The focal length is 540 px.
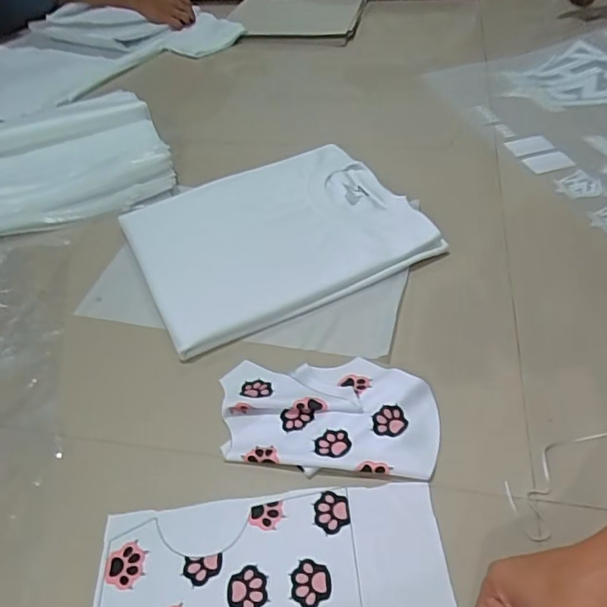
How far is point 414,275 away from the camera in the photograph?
2.273 ft

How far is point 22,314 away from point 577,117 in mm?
959

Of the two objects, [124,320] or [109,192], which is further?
[109,192]

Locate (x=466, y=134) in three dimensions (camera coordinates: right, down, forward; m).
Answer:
(0.282, -0.294, 0.943)

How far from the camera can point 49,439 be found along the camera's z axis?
558 millimetres

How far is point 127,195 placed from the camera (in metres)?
0.83

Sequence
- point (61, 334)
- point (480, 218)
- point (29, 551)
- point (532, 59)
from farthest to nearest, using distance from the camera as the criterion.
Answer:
point (532, 59), point (480, 218), point (61, 334), point (29, 551)

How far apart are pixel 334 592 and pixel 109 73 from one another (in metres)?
1.24

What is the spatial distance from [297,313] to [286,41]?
88.6cm

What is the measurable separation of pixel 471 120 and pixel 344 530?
77.6cm

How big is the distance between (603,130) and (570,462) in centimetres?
66.7

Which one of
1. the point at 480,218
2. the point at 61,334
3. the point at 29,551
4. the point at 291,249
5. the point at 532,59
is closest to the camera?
the point at 29,551

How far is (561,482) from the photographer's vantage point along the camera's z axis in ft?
1.61

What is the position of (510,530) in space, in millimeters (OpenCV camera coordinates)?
(177, 194, 464)

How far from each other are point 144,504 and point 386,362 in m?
0.28

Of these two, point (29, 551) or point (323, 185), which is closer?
point (29, 551)

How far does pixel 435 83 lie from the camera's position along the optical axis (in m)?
1.06

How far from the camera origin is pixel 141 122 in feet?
3.20

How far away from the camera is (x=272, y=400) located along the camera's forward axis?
565 millimetres

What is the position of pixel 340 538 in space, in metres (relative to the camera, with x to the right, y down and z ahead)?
(0.032, 0.203, 0.469)

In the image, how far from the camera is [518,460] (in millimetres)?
509

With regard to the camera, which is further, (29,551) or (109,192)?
(109,192)

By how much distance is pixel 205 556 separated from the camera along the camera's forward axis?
46.5 cm
